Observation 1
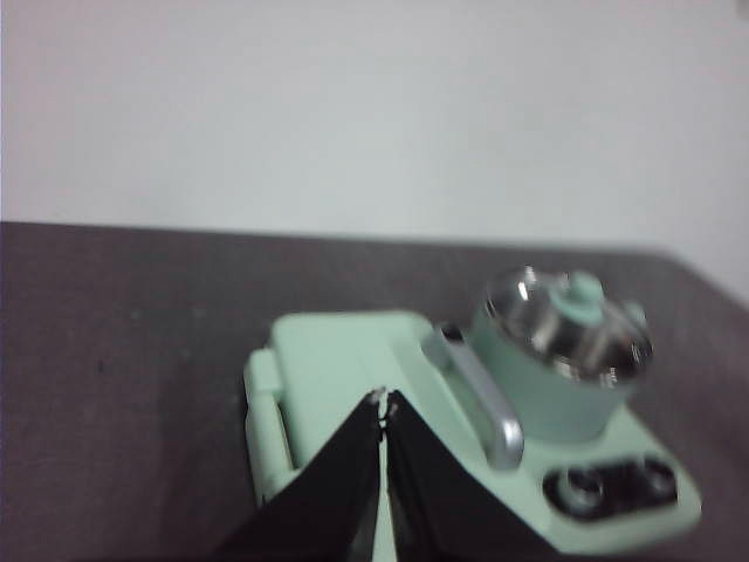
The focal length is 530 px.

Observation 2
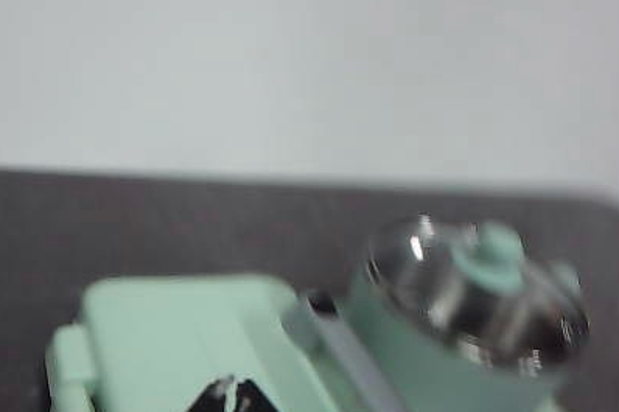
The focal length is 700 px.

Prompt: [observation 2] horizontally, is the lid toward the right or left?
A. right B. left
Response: A. right

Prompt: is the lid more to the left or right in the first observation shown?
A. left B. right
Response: B. right

